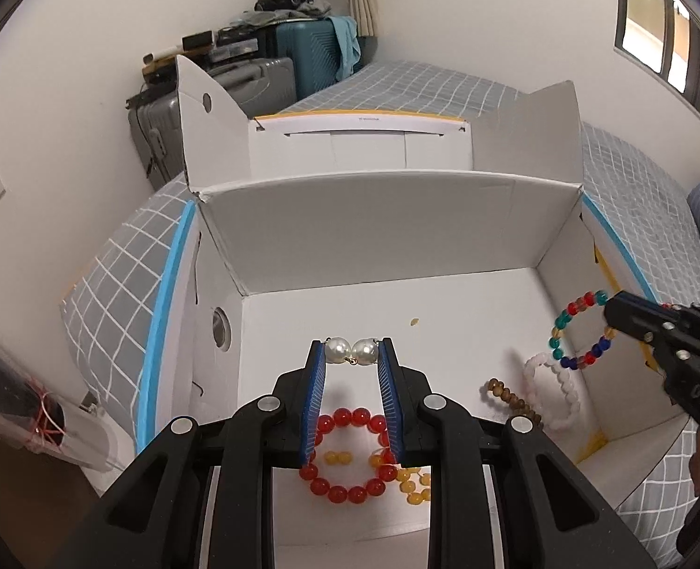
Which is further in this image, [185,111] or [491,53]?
[491,53]

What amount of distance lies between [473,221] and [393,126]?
24.0 cm

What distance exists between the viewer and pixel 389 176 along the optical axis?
0.181 metres

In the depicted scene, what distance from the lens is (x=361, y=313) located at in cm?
25.5

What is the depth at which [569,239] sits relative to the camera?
228mm

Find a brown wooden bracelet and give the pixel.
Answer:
(511, 398)

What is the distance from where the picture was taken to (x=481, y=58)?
77.5 cm

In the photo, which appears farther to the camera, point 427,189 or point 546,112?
point 546,112

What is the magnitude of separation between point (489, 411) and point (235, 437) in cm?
21.1

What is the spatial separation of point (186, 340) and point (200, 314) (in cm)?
3.0

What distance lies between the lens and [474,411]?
201 millimetres

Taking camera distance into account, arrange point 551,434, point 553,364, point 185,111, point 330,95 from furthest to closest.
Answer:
point 330,95
point 553,364
point 551,434
point 185,111

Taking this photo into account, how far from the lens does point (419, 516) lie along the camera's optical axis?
0.154 meters

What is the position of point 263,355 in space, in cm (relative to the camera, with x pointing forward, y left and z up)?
(23.0, 7.3, -6.0)

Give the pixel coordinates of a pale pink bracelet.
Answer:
[556, 391]

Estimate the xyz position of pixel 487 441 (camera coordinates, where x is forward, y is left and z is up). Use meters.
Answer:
(0.064, -0.038, -0.043)

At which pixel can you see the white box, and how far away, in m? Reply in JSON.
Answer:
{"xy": [376, 227], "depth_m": 0.218}

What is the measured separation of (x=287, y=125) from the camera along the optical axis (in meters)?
0.359

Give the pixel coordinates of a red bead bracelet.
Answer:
[348,457]

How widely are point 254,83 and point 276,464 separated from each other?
80.3 cm

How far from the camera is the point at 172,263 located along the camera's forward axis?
13.4 cm
